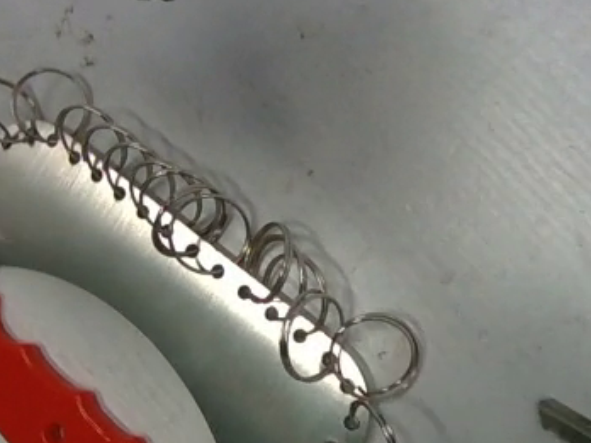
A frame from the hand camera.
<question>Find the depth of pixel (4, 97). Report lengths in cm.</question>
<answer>21.0cm</answer>
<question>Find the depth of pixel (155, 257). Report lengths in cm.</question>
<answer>19.0cm</answer>
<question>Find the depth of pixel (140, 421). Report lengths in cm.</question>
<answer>19.1cm</answer>
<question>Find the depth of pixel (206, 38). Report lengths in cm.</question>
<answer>18.6cm</answer>
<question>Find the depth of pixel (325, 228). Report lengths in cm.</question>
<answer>17.2cm</answer>
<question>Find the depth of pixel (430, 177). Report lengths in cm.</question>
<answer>16.3cm</answer>
